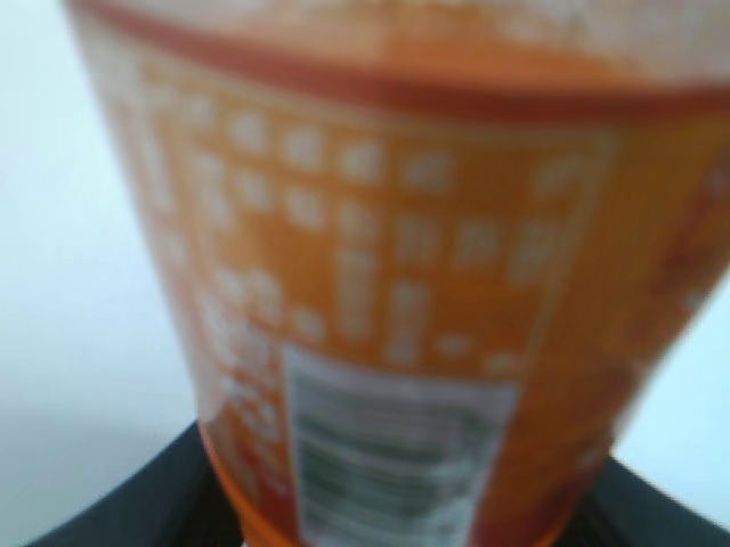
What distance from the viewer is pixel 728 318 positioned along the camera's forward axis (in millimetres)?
217

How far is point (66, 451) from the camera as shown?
0.547 ft

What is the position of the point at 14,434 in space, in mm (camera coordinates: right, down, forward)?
(-105, 54, 170)

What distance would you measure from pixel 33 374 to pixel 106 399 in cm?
2.7

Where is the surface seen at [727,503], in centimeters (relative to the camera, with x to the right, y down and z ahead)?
(10.8, 7.4, 16.8)

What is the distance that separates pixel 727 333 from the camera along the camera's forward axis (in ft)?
0.697

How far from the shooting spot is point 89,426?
174 millimetres

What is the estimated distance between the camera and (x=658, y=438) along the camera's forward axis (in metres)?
0.183

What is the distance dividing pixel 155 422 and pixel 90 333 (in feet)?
0.150

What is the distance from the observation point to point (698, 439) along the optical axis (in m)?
0.183

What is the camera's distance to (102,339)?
7.89 inches

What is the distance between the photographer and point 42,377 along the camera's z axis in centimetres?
18.5

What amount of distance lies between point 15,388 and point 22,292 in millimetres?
46

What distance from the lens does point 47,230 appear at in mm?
243

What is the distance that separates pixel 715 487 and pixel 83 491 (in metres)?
0.186

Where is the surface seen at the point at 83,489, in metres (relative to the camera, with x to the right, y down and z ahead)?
(-0.079, 0.066, 0.160)
